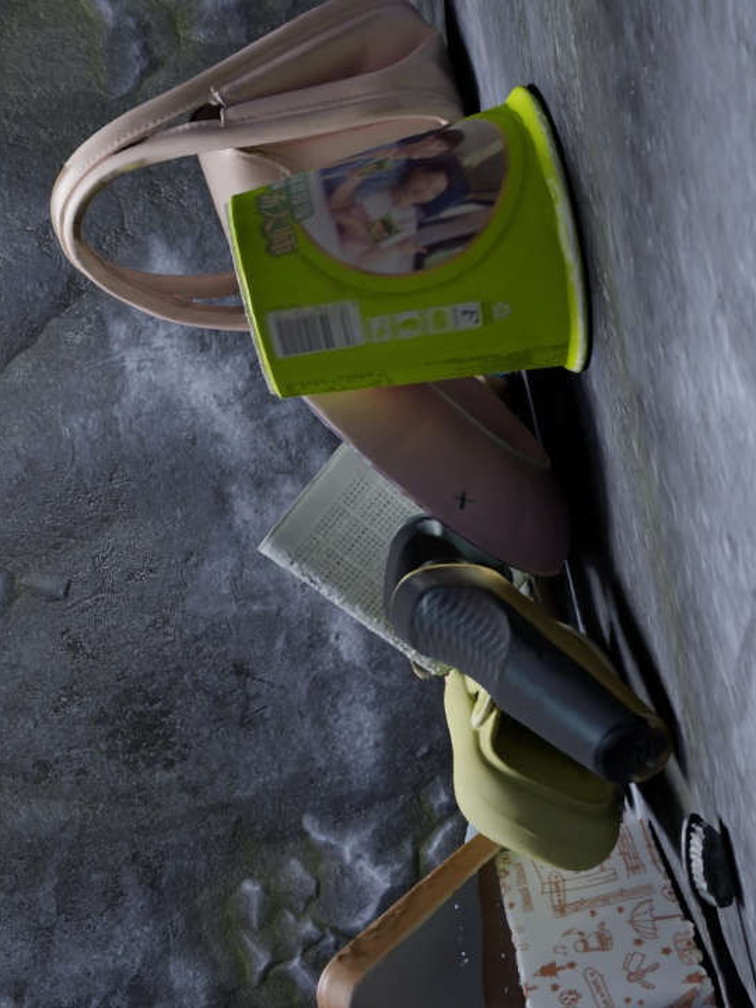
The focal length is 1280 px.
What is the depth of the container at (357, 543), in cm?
66.7
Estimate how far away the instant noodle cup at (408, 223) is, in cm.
50.0
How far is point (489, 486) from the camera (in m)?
0.716
